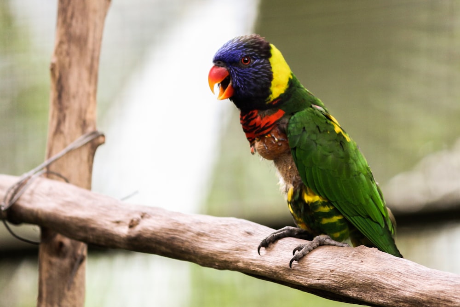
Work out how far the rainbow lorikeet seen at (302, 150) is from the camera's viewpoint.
Estimated at 17.4 in.
